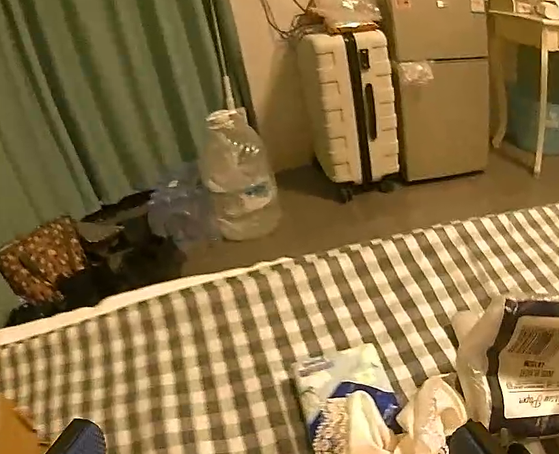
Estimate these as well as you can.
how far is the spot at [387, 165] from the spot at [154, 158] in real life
roughly 1.02 m
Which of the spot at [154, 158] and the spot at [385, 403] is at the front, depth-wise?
the spot at [385, 403]
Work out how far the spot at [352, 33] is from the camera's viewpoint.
roughly 1.28 m
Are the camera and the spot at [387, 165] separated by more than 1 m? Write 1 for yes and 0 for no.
1
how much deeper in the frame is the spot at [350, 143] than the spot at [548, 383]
roughly 1.28 m
